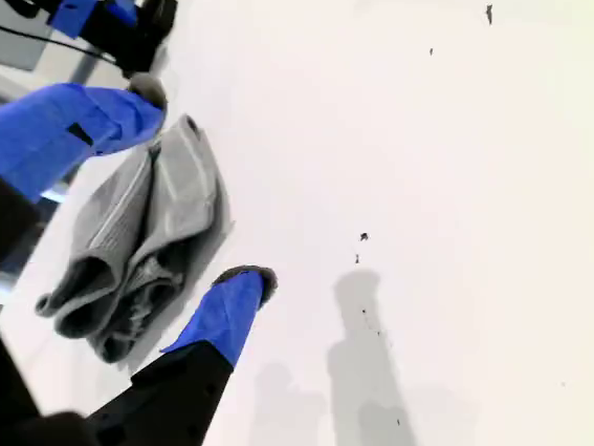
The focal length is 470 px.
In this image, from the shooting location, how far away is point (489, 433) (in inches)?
4.61

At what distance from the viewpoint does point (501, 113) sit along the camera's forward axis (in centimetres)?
15.2

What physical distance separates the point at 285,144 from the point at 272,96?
0.166 feet

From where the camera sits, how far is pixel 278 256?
215mm

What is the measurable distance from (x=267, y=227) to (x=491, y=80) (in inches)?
4.64

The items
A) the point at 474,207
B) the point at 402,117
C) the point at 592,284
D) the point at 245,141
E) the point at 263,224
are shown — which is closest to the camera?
the point at 592,284

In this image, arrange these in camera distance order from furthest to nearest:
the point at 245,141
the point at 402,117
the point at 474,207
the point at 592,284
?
the point at 245,141 > the point at 402,117 > the point at 474,207 > the point at 592,284

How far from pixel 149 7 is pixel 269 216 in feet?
1.56

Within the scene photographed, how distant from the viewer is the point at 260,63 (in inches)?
12.74

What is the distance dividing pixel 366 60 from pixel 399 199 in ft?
0.28

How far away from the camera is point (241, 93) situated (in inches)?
12.85

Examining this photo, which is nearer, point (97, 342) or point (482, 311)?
point (482, 311)

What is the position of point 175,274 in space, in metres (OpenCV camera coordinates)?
(-0.070, 0.029, 0.270)

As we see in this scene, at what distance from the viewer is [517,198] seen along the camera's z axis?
0.14 meters

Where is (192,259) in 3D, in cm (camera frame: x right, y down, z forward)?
(-6.3, 2.2, 28.2)

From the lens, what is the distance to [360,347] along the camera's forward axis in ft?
0.52

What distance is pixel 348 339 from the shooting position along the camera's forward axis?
0.16 m

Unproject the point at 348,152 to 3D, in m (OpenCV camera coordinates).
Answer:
(0.022, -0.030, 0.206)

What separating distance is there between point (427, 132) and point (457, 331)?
0.07 meters

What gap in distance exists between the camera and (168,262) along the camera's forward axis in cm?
26.9

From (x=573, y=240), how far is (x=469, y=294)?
30 millimetres

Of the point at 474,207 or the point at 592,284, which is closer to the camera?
the point at 592,284
